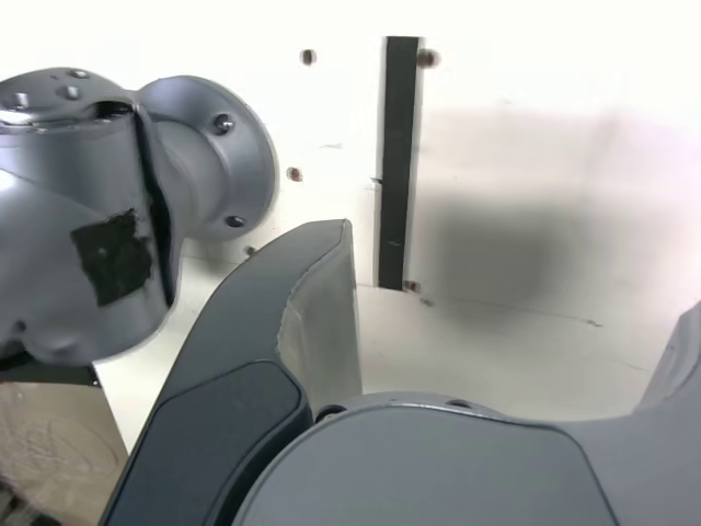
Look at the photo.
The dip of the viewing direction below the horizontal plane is 57°.
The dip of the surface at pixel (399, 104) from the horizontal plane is 1°.
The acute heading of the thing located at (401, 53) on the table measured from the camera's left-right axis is 90°.
